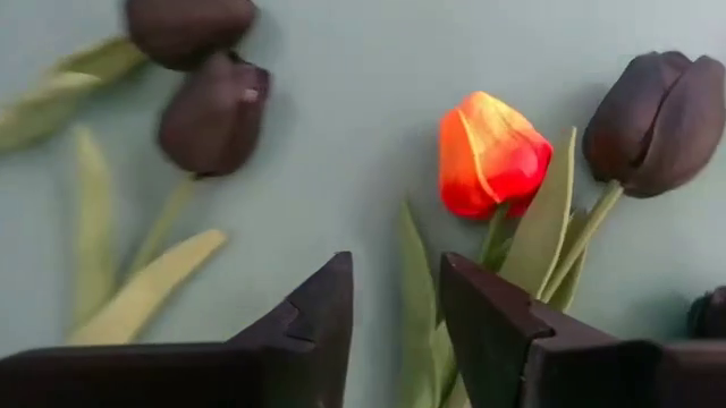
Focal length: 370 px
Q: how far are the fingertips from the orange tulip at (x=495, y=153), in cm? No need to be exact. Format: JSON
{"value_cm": 4}

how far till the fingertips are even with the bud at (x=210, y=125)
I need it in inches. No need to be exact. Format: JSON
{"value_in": 1}

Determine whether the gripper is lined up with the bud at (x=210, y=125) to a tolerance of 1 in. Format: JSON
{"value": false}

